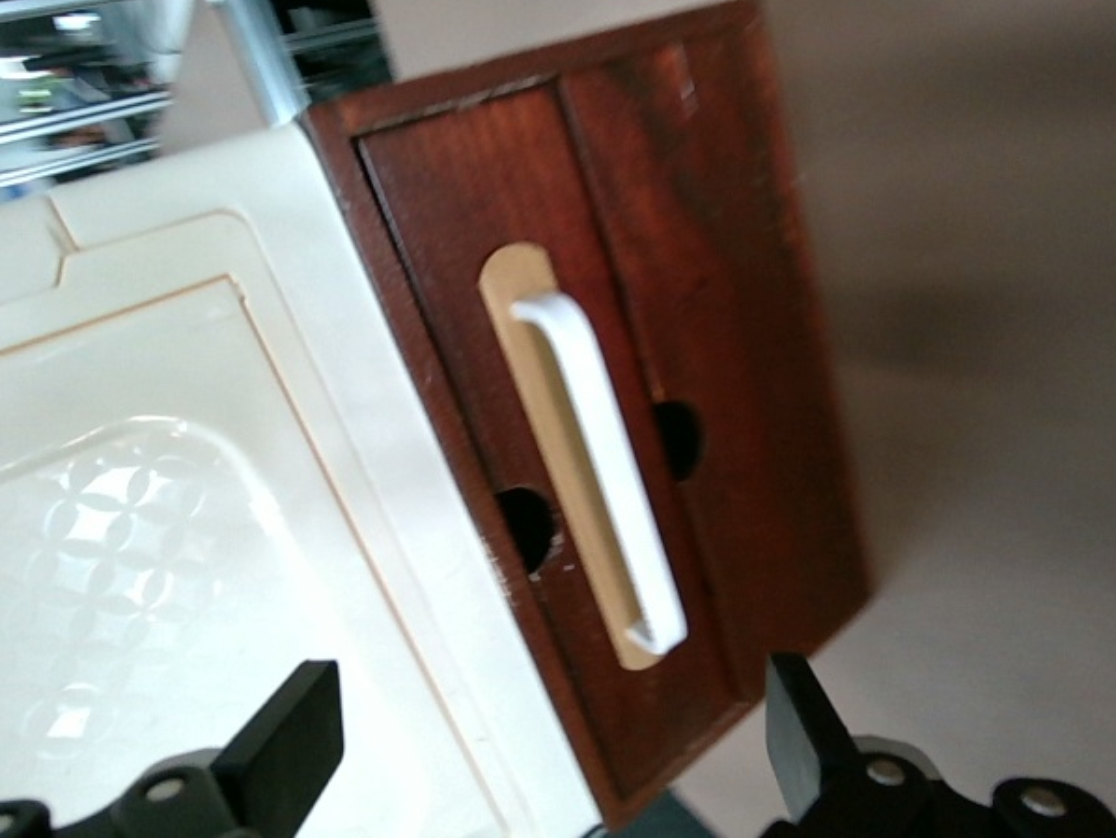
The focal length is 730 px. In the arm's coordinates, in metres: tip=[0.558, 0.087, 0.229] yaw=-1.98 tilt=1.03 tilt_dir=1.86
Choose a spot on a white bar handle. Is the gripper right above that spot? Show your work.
White bar handle: pixel (553, 314)
Where the gripper would land: (1062, 269)
Offset right in the picture ≈ -0.104 m
Offset up in the picture ≈ -0.006 m
Picture right, in the arm's axes = (cos(yaw), sin(yaw)) = (cos(-1.98), sin(-1.98)) = (-0.398, -0.917)
Picture up, in the arm's axes = (-sin(yaw), cos(yaw)) = (0.917, -0.398)
Move = offset right * picture right + offset up * picture up = -0.104 * (-0.398, -0.917) + (-0.006) * (0.917, -0.398) = (0.036, 0.098) m
Goal = tip + move = (0.558, 0.087) + (0.036, 0.098) = (0.594, 0.185) m
Length of the move = sqrt(0.036^2 + 0.098^2) = 0.104 m
Lined up (within 0.02 m)? 0.104 >= 0.02, so no
